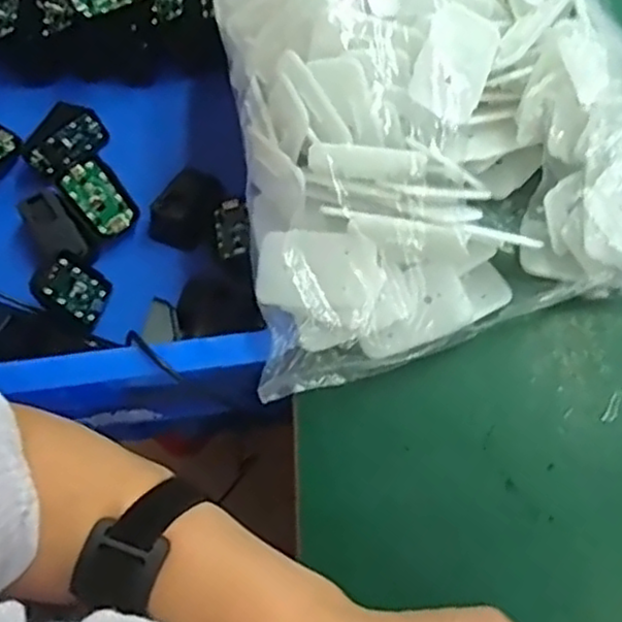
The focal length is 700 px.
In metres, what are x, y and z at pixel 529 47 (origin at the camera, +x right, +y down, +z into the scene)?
(0.133, -0.160, 0.402)

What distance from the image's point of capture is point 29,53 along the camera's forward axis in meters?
0.625

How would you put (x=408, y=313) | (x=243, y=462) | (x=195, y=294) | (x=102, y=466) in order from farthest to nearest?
(x=243, y=462)
(x=195, y=294)
(x=408, y=313)
(x=102, y=466)

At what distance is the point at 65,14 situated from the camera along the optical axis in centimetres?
61.3

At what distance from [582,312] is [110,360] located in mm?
288

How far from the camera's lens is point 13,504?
30.7 cm

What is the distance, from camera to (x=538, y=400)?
16.16 inches

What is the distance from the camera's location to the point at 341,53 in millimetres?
406

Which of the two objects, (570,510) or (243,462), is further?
(243,462)

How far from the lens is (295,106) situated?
1.338 ft

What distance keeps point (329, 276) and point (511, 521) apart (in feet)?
0.578

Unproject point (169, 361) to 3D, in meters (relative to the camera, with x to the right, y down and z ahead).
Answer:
(-0.082, 0.029, 0.427)

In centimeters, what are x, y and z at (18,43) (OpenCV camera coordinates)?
(-25.3, -23.4, 62.2)

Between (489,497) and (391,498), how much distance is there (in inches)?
2.25

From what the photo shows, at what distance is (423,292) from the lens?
41.0 centimetres

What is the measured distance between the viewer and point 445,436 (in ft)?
1.358

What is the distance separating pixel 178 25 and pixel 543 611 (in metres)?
0.541

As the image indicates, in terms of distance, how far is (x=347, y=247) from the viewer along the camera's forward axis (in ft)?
1.320

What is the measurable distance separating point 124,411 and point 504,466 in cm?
28.9

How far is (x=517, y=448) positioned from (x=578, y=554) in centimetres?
6.8

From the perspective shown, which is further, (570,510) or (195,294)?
(195,294)

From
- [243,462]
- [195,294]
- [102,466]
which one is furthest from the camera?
[243,462]

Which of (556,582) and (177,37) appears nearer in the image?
(556,582)
